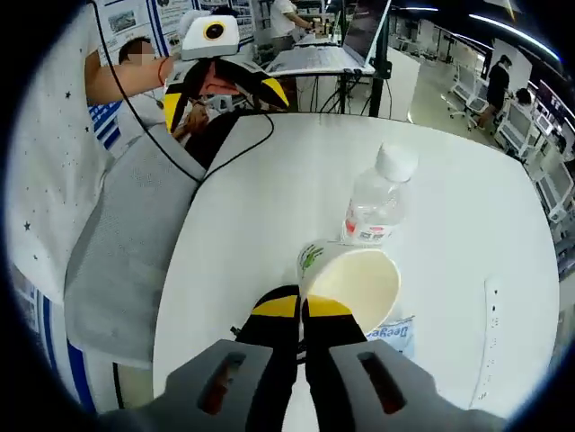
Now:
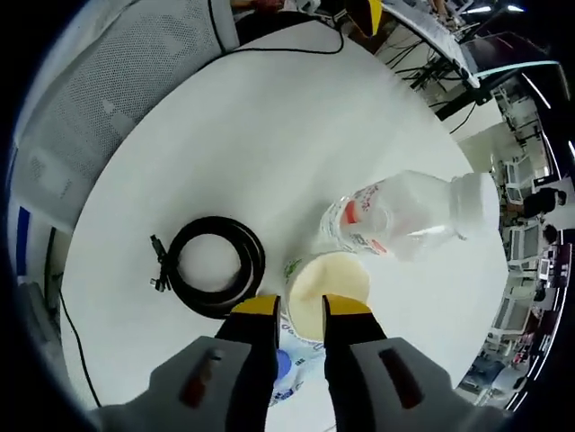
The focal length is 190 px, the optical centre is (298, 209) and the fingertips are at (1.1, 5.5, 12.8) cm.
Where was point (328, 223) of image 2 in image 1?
[344, 242]
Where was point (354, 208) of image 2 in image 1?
[349, 220]
